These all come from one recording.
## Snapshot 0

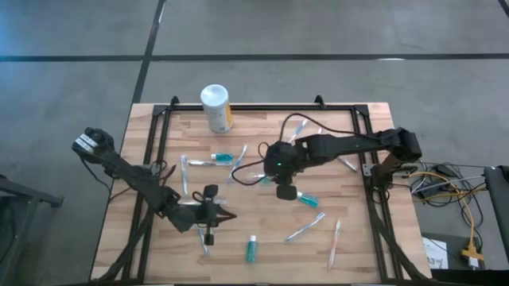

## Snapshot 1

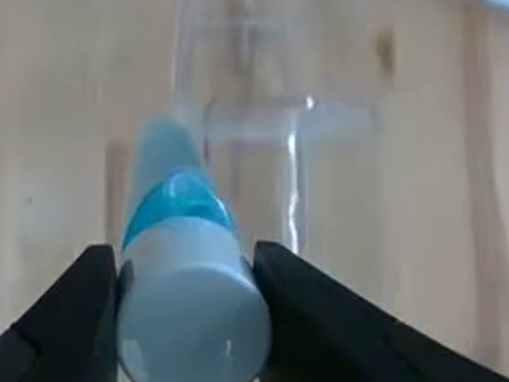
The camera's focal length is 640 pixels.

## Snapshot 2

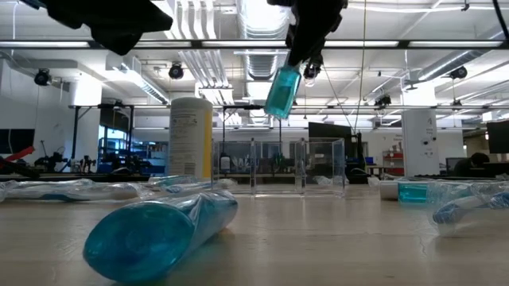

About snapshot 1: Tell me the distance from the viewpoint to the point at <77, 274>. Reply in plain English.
The distance from the camera to the point at <77, 274> is 9.0 cm.
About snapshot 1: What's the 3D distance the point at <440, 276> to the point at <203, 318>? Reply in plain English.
The distance of the point at <440, 276> from the point at <203, 318> is about 23.5 cm.
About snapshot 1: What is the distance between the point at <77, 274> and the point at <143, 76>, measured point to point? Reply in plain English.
The distance from the point at <77, 274> to the point at <143, 76> is 20.9 cm.
